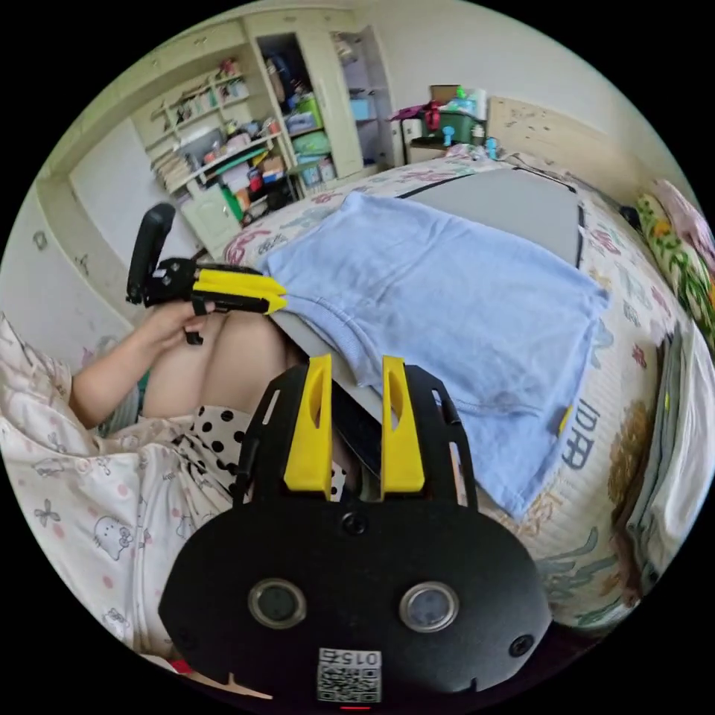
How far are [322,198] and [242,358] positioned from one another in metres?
1.018

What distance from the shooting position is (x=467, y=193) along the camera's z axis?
0.623m

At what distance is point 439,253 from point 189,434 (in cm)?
65.5

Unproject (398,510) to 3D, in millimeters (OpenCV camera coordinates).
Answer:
(11, 39, 48)

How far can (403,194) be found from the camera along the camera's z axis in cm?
71.2

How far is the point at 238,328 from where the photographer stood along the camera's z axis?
44.9cm

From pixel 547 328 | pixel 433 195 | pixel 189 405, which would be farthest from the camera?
pixel 433 195

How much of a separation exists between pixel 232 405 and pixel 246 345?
0.440ft

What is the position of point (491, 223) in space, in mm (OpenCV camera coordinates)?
(393, -417, 463)

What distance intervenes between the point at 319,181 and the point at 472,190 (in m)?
3.294

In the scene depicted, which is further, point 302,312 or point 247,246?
point 247,246

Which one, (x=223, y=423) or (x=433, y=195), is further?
(x=433, y=195)

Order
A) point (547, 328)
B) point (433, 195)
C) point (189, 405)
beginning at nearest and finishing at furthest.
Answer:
1. point (547, 328)
2. point (189, 405)
3. point (433, 195)

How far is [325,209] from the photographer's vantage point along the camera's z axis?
0.792m

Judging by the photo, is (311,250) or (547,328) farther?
(311,250)

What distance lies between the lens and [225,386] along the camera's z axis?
0.380 metres

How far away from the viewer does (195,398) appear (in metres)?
0.413

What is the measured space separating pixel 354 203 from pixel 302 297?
1.551 ft

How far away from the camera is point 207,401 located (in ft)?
1.233

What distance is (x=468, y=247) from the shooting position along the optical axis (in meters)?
0.404

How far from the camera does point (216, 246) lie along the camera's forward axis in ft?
7.932

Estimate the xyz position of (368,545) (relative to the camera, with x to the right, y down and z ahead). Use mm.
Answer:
(2, 44, 40)

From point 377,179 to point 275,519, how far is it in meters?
1.479
